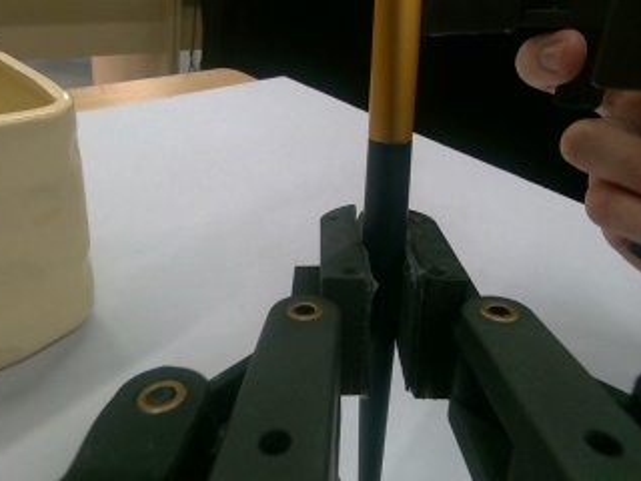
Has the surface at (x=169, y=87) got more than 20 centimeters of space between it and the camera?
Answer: Yes.
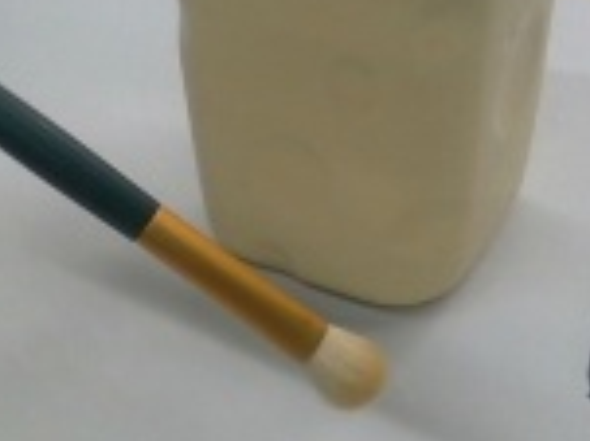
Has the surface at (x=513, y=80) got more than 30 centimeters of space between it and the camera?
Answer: No.
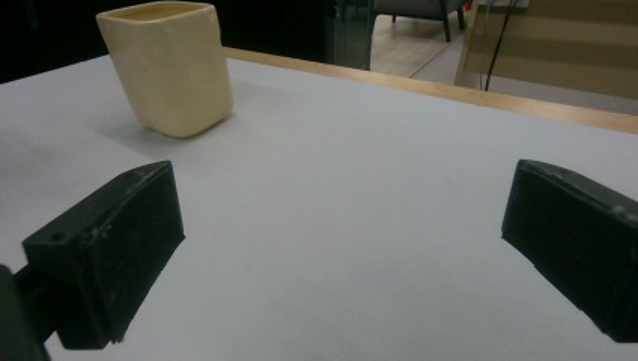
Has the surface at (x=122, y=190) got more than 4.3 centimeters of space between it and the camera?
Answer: Yes.
